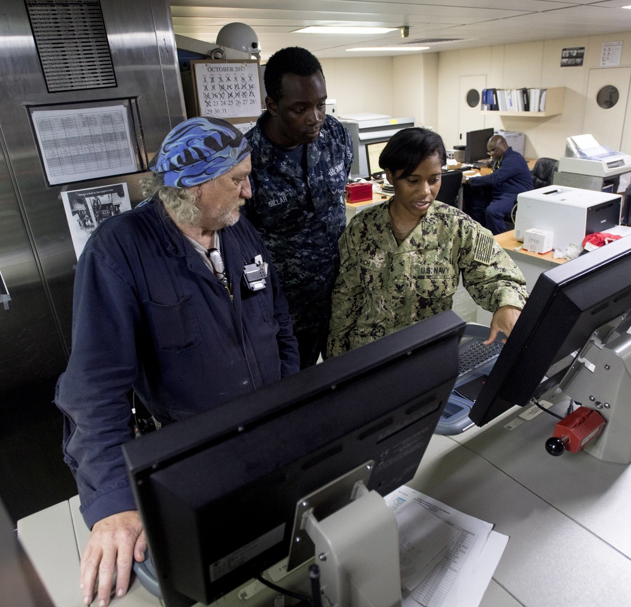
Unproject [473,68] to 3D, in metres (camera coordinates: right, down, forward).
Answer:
(2.21, -3.29, 6.67)

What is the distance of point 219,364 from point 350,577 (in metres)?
0.69

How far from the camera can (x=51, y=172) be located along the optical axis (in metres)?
1.67

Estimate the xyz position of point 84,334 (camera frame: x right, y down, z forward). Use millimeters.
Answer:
(-497, 67, 1025)

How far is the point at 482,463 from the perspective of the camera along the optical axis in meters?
1.12

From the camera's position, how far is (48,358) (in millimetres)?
1855

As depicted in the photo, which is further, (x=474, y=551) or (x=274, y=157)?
(x=274, y=157)

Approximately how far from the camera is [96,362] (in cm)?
103

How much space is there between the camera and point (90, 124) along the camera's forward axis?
5.56ft

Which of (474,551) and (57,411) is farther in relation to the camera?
(57,411)

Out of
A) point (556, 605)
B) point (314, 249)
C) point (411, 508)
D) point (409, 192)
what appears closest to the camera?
point (556, 605)

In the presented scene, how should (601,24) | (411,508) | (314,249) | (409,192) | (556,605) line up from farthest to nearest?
(601,24) > (314,249) > (409,192) > (411,508) > (556,605)

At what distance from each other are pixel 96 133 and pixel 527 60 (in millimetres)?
5981

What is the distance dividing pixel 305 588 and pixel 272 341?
0.65m

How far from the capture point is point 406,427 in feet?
2.47

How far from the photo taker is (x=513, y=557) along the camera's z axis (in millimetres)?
893

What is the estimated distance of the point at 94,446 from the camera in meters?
0.98

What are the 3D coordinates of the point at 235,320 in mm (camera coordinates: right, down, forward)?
(-210, 44, 1242)

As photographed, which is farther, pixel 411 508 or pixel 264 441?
pixel 411 508

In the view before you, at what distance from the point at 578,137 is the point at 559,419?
324 centimetres

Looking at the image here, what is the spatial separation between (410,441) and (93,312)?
719mm

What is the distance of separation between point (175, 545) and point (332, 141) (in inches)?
65.2

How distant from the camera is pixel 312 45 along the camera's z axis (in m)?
4.77
